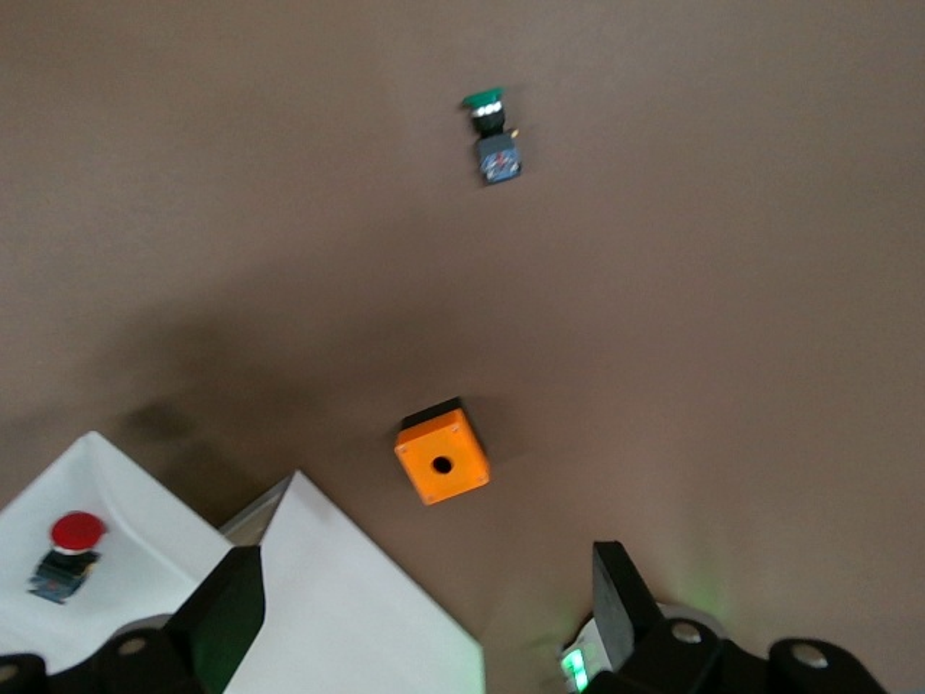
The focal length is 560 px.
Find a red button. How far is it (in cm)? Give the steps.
Location: (78, 531)
Endpoints: (78, 512), (78, 553)
Size in the image = 553 - 512 = 41 px
Physical size: about 3.5 cm
Depth = focal length * physical size / size in the image = 560 * 3.5 / 41 = 47.8 cm
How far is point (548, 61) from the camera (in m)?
0.50
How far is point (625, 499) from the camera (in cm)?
66.8
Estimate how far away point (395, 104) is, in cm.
51.6
